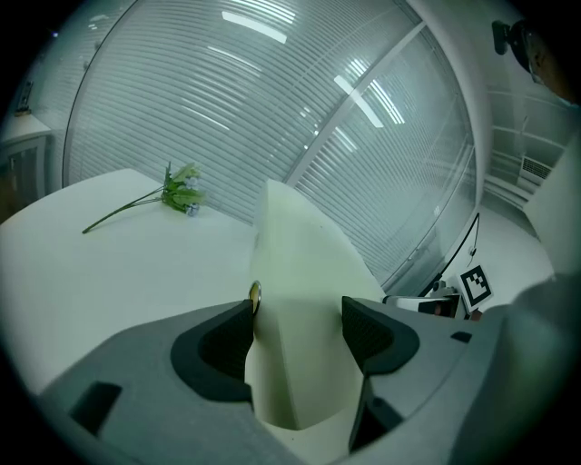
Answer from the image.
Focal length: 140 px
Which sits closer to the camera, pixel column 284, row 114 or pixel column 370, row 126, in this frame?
Pixel column 284, row 114

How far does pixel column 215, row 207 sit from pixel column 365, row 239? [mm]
Around 713 mm

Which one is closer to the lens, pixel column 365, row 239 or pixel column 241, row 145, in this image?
Pixel column 241, row 145

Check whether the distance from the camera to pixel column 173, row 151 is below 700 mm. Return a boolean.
True

